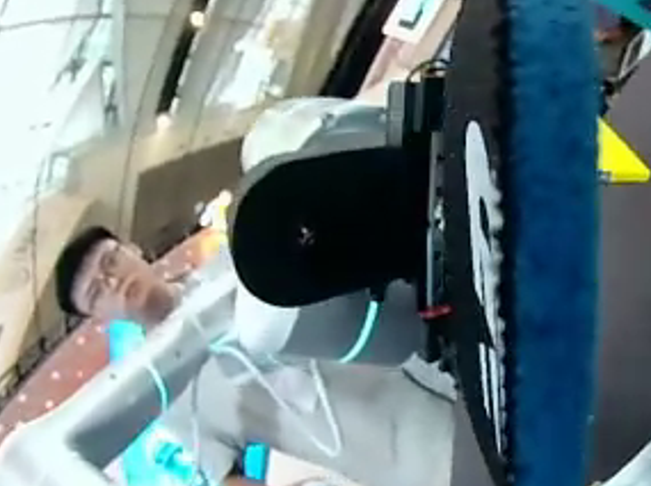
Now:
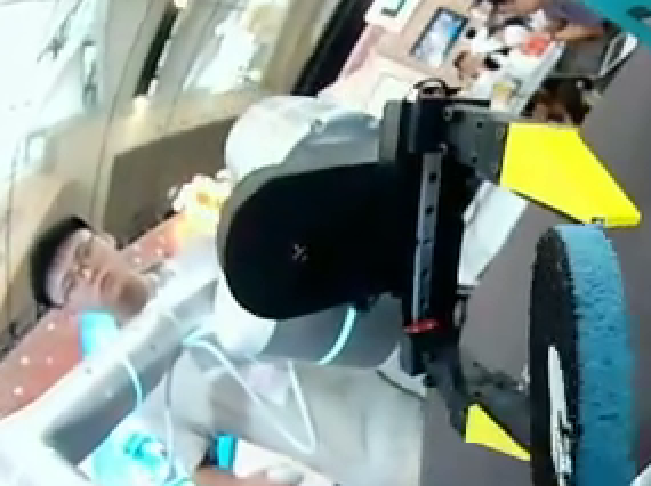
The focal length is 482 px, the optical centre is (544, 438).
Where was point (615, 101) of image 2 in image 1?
[633, 96]
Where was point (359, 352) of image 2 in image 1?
[383, 350]
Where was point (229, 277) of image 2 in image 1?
[238, 263]
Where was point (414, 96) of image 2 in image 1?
[418, 77]
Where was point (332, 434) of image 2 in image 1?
[360, 439]
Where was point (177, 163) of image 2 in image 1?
[201, 178]
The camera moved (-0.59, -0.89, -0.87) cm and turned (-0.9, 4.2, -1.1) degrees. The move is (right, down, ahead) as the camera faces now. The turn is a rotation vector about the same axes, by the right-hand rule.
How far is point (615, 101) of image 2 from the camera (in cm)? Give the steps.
Match in image 1: (633, 96)
Lens distortion: too large to triangulate
Estimated depth ~ 53.6 cm
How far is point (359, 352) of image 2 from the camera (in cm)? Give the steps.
Match in image 1: (383, 350)
Lens distortion: too large to triangulate
Estimated depth ~ 37.5 cm
